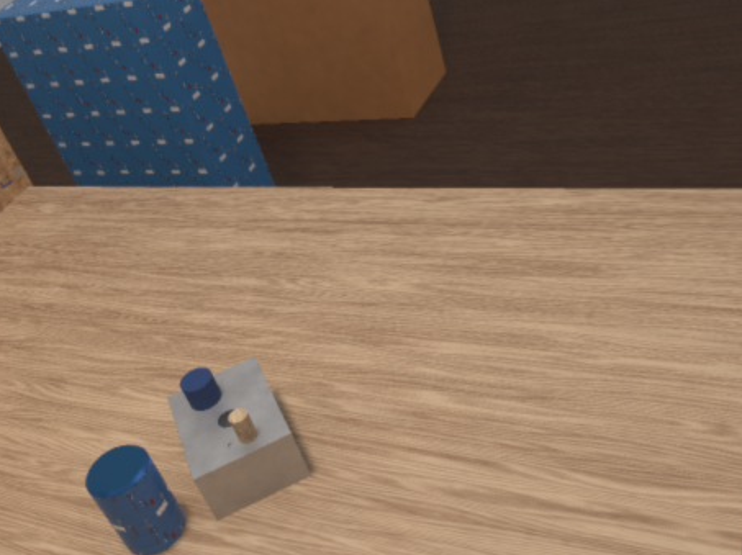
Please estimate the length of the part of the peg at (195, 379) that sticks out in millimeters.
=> Around 32 mm
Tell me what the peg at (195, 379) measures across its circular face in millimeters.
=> Around 40 mm
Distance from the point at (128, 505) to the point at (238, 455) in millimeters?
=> Around 126 mm
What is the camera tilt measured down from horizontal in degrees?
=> Around 35°
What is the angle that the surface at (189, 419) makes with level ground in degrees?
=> Around 0°
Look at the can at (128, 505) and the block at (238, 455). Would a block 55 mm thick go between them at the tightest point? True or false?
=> False
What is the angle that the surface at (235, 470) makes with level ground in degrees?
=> Around 89°
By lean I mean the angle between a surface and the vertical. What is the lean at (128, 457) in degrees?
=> Around 90°
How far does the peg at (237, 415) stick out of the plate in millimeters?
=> Around 34 mm
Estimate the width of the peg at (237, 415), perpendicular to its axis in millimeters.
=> Around 22 mm
